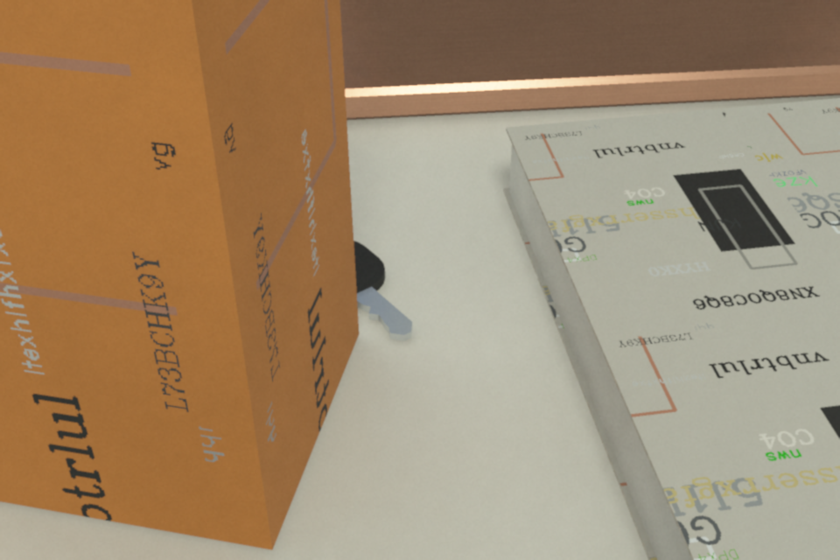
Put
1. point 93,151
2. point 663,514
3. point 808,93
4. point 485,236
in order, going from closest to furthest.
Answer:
point 93,151, point 663,514, point 485,236, point 808,93

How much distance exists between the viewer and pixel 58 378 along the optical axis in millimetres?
210

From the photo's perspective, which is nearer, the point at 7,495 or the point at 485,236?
the point at 7,495

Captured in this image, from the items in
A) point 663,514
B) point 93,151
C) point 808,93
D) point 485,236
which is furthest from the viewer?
point 808,93

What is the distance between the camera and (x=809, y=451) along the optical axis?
0.721 ft

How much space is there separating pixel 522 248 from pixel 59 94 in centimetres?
17.1

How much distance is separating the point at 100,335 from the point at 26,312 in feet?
0.047

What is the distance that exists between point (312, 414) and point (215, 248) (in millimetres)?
77

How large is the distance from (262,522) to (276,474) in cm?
1.0

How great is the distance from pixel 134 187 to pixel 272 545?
0.090 meters

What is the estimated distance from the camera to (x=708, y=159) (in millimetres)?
308

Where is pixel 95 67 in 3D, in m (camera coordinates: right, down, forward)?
(-0.049, -0.032, 0.163)

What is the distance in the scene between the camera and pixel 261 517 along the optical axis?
0.223 metres

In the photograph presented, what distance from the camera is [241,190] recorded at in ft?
0.598

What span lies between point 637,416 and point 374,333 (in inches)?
3.24

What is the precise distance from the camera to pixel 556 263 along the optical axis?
28.6 cm

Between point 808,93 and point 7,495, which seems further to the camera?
point 808,93

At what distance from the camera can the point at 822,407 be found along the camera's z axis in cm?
23.0

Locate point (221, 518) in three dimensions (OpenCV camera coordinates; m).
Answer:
(-0.041, 0.050, 0.226)

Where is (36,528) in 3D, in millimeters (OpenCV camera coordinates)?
(-83, 54, 235)

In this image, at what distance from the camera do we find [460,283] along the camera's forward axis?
0.988 feet

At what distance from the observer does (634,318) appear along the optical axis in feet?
0.830
